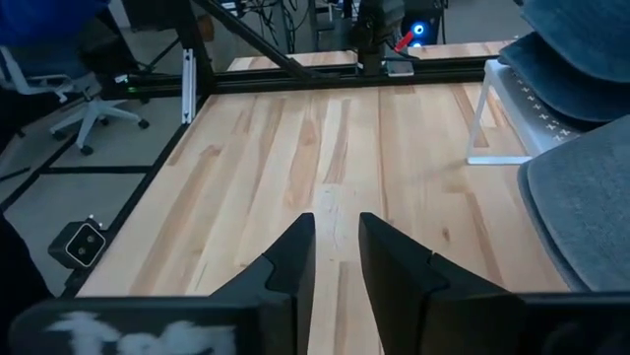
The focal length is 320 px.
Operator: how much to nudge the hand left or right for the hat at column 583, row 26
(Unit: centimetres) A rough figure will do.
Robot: Right by 20 cm.
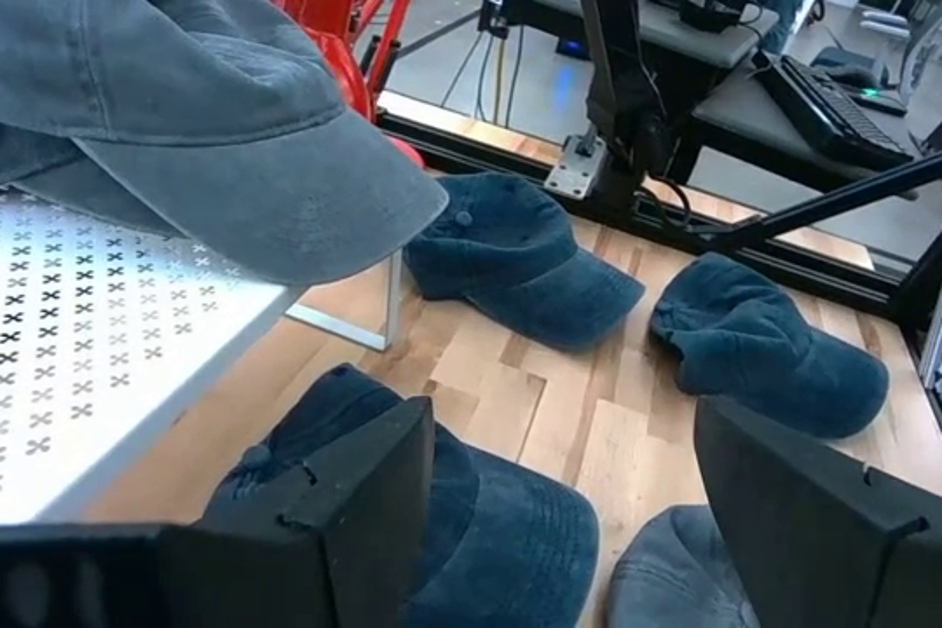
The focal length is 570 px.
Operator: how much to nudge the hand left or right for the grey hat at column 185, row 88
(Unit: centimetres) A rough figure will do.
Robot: Left by 15 cm.
